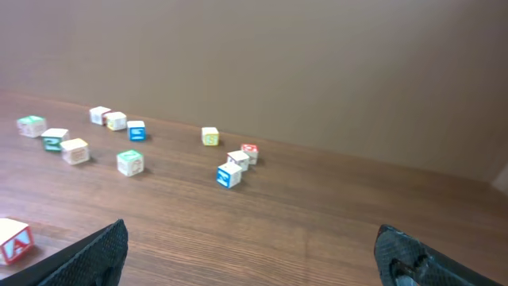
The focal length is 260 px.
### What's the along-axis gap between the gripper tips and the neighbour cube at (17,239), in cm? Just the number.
12.2

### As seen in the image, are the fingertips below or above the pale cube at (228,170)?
Below.

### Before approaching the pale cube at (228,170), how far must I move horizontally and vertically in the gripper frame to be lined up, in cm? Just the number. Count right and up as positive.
(-4.1, -15.1)

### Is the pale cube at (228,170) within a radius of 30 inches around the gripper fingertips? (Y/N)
Y.

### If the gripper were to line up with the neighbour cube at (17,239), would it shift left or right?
left

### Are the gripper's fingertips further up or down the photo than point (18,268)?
Up.

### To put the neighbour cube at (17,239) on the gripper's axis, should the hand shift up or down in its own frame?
down

